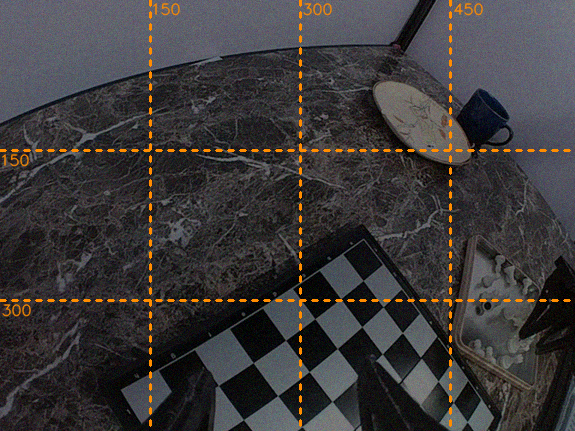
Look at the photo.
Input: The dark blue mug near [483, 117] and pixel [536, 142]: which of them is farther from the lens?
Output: Pixel [536, 142]
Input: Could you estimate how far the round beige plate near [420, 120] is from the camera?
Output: ~47.7 cm
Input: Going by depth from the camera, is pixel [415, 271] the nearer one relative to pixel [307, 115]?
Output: Yes
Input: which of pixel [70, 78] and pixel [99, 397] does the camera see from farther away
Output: Pixel [70, 78]
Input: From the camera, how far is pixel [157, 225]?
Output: ~26.6 cm
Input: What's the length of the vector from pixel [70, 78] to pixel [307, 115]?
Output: ~33.2 cm
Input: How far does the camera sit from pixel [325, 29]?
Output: ~54.7 cm
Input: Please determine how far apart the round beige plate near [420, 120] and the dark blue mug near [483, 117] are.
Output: ~14.9 cm
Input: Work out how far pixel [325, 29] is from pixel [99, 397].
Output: ~67.9 cm
